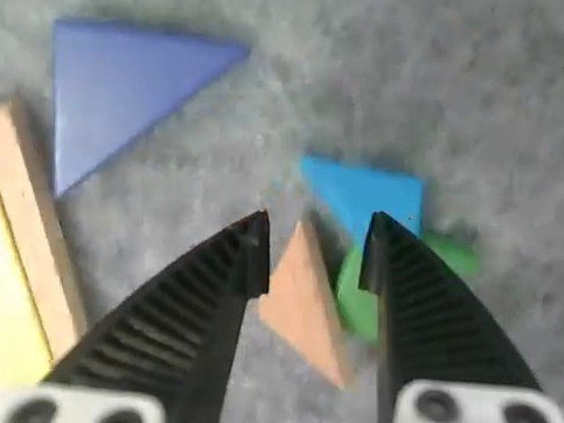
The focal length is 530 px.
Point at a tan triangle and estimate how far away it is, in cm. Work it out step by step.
Pixel: (303, 303)
Endpoints: (261, 320), (334, 300)
Span in pixels = sqrt((334 - 261)^2 + (320 - 300)^2) = 76 px
True span: about 2.3 cm
Depth = focal length * true span / span in pixels = 530 * 2.3 / 76 = 16.0 cm
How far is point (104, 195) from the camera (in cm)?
15.1
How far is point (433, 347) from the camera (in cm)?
8.6
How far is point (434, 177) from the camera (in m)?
0.15
